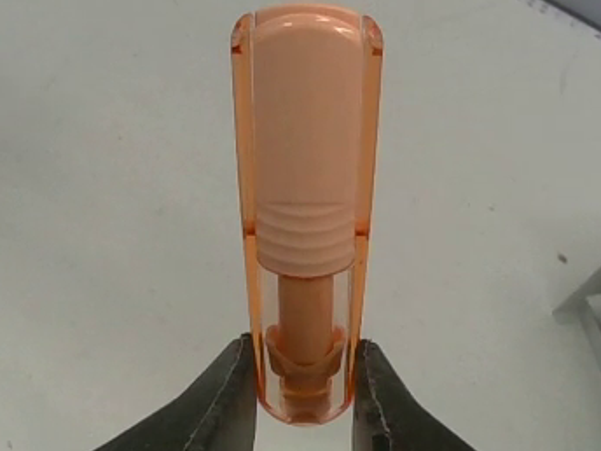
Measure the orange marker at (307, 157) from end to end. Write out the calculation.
Actual span ≈ 8.2 cm
Edge pixels: (307, 4), (307, 422)
Apparent span = 422 − 4 = 418 px
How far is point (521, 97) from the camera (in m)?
0.508
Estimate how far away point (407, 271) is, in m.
0.413
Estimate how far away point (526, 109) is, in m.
0.503
